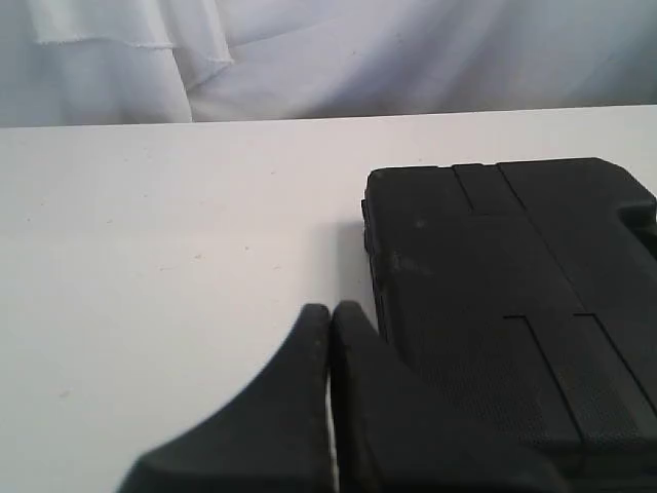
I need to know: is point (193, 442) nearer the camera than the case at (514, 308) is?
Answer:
Yep
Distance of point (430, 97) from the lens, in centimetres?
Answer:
The depth is 87.1 cm.
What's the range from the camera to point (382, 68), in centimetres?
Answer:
The depth is 84.4 cm.
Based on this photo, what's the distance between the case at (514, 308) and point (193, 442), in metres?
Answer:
roughly 0.251 m
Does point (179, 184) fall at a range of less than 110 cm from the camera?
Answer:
Yep
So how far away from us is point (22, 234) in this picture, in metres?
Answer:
It's 0.479 m away.
